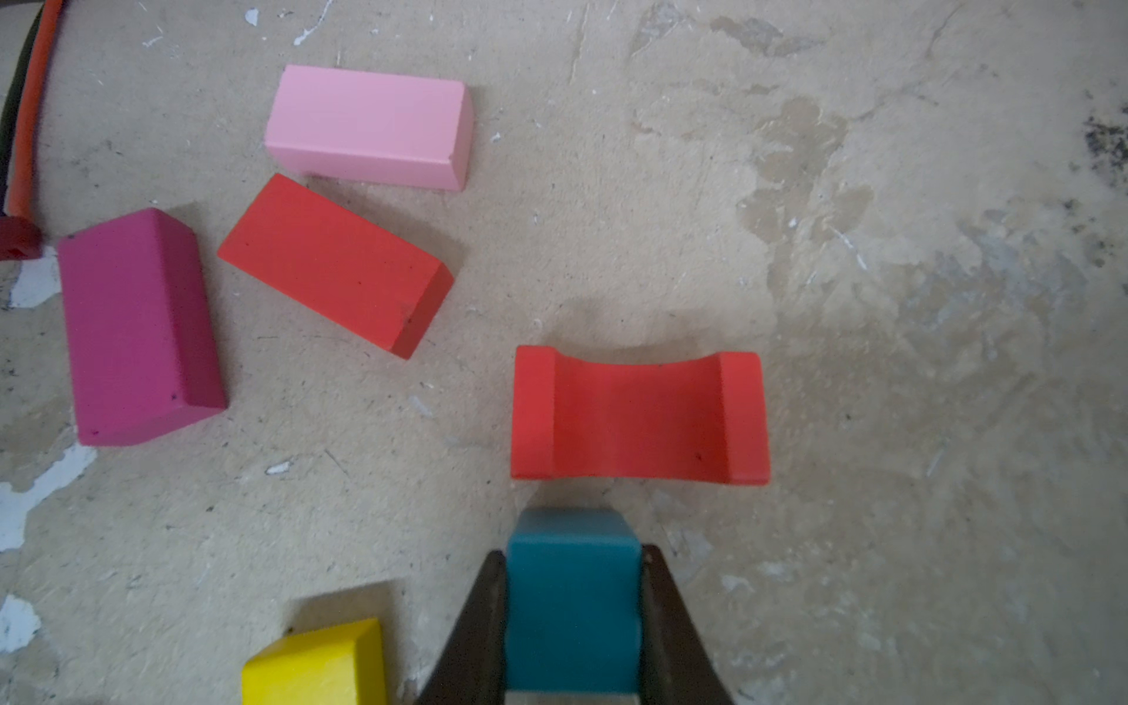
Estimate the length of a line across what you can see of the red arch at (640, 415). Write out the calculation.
Actual size ≈ 6.0 cm
Edges: (513, 412), (766, 419)
Size in the image = √((766 - 513)² + (419 - 412)²) = 253 px
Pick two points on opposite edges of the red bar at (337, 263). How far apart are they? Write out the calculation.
Actual size ≈ 2.9 cm
Edges: (311, 310), (363, 218)
Size in the image = √((363 - 311)² + (310 - 218)²) = 106 px
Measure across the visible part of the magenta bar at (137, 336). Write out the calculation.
Actual size ≈ 6.2 cm
Edges: (116, 218), (156, 438)
Size in the image = √((156 - 116)² + (438 - 218)²) = 224 px
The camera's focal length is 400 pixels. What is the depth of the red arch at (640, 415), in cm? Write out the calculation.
Distance from the camera = focal length × actual size / size in the image = 400 × 6.0 / 253 = 9.5 cm
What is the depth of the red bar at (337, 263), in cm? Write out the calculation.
Distance from the camera = focal length × actual size / size in the image = 400 × 2.9 / 106 = 10.9 cm
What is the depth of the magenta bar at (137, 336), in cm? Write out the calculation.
Distance from the camera = focal length × actual size / size in the image = 400 × 6.2 / 224 = 11.1 cm
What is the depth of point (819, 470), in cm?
12.1
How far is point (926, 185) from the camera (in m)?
0.141
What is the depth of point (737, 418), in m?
0.094
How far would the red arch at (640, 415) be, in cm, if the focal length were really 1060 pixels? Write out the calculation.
Distance from the camera = focal length × actual size / size in the image = 1060 × 6.0 / 253 = 25.1 cm
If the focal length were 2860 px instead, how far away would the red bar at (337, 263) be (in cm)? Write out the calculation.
Distance from the camera = focal length × actual size / size in the image = 2860 × 2.9 / 106 = 78.2 cm
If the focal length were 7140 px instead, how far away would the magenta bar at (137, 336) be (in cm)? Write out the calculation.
Distance from the camera = focal length × actual size / size in the image = 7140 × 6.2 / 224 = 197.6 cm
